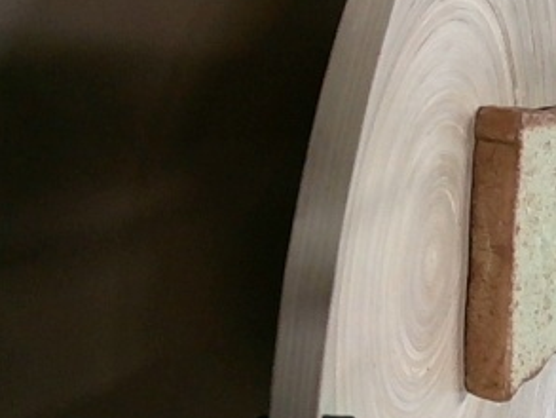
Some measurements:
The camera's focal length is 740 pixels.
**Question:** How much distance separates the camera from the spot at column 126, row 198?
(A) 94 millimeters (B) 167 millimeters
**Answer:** B

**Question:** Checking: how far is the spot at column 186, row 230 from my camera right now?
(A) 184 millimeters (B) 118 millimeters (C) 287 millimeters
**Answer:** A

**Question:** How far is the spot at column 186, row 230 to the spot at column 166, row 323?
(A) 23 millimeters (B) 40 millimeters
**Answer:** A

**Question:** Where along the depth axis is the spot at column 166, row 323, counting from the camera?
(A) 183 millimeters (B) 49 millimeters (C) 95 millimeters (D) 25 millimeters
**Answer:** A

